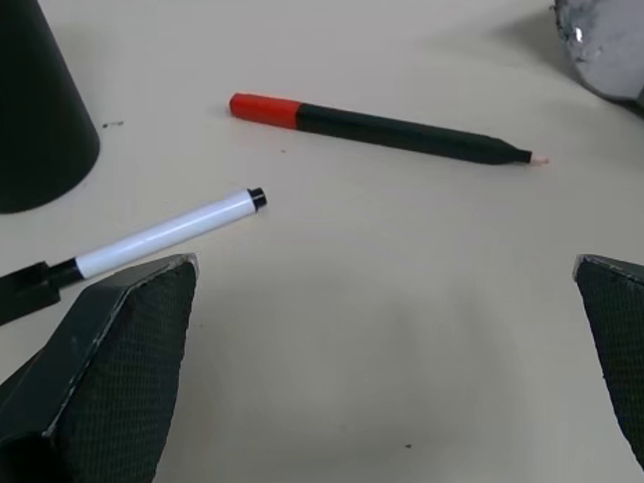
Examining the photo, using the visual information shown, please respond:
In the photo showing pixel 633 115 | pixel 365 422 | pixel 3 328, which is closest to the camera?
pixel 365 422

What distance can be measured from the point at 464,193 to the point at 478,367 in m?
0.071

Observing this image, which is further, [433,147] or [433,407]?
[433,147]

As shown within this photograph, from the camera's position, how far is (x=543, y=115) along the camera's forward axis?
0.222 meters

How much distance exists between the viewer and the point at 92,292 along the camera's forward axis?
0.255 feet

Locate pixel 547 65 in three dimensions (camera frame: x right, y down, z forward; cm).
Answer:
(10.3, -8.0, 24.3)

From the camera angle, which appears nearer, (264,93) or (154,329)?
(154,329)

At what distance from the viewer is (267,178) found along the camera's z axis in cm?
21.7

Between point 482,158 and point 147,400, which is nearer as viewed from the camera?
point 147,400

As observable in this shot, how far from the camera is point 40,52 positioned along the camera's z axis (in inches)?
7.77

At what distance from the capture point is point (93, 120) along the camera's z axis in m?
0.255

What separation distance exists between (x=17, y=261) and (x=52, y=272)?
26mm

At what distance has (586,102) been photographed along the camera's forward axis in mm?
225

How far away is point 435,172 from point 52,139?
149 millimetres

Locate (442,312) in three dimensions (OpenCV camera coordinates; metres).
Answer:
(0.037, 0.022, 0.168)

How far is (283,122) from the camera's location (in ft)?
0.766

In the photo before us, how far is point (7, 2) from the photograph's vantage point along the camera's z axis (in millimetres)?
179

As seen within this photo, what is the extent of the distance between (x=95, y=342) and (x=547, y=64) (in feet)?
0.784

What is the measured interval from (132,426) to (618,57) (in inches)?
9.86

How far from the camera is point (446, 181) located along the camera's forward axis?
0.206m

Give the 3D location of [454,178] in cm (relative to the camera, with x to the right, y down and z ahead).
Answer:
(5.0, -2.4, 20.6)

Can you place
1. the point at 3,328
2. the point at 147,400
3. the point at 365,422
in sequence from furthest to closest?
the point at 3,328 > the point at 365,422 > the point at 147,400

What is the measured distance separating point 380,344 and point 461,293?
0.102 ft
